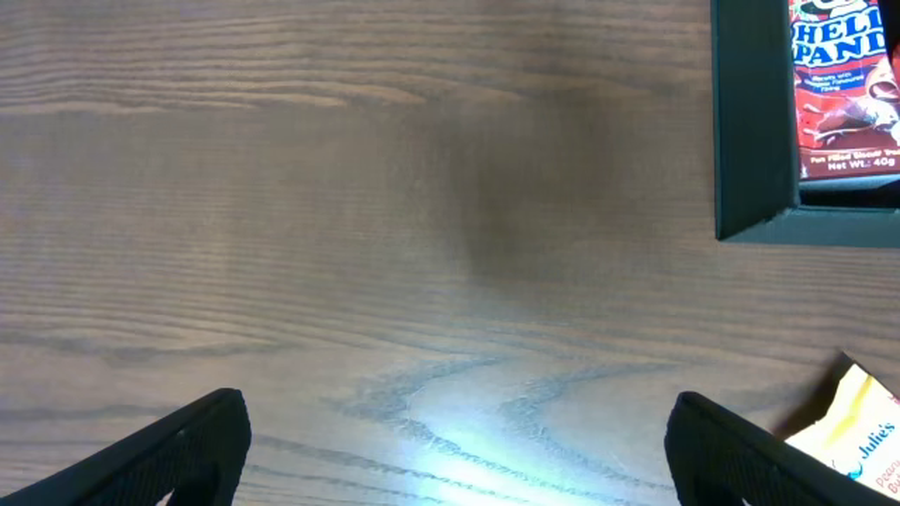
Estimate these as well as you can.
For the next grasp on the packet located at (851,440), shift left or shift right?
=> Right
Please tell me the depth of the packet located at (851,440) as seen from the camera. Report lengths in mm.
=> 248 millimetres
